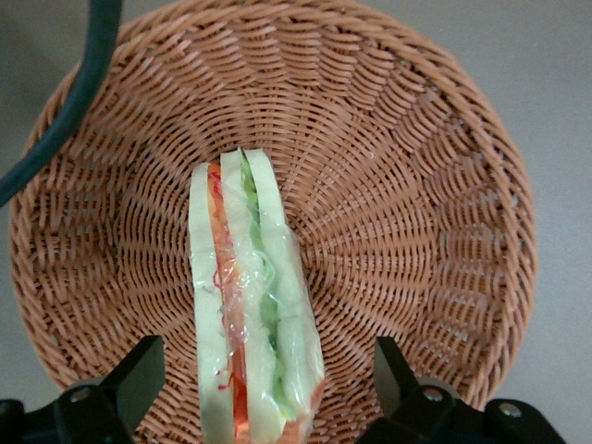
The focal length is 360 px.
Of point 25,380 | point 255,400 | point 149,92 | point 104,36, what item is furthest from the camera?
point 25,380

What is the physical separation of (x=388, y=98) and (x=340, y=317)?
0.140 m

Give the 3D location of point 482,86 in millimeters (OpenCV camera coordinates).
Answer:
(117, -89, 226)

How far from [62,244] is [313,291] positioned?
15.9cm

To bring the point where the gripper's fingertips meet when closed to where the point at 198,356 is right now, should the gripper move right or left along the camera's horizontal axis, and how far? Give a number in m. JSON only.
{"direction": "left", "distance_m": 0.029}

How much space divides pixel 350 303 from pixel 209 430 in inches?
4.91

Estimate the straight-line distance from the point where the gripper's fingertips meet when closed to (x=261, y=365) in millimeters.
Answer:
25

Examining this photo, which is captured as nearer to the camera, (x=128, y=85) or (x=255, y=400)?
(x=255, y=400)

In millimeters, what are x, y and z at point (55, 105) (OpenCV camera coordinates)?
(-130, -64, 190)

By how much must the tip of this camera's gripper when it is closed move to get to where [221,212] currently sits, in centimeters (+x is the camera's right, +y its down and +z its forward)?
(-2.7, -6.0, 1.7)

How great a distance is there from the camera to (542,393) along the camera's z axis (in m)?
0.258

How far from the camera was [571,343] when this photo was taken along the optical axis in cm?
25.1

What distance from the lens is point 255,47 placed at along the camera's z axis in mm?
195

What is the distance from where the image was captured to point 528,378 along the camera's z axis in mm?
257

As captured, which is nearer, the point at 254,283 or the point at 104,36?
the point at 254,283

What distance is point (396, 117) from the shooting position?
211mm

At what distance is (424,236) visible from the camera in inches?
9.02

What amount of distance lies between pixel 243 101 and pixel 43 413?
182mm

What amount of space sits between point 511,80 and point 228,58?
0.577 ft

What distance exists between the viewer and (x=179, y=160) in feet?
0.757

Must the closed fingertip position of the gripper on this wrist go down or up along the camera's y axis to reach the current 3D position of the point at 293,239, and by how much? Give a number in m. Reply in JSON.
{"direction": "up", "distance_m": 0.046}

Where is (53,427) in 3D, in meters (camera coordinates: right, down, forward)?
(-0.066, 0.054, 0.097)

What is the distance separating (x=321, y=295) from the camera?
0.783 feet

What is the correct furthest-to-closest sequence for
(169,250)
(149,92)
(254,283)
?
(169,250)
(149,92)
(254,283)

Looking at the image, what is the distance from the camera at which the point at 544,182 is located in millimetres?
234

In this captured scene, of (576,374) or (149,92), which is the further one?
(576,374)

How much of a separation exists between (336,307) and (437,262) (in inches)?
2.84
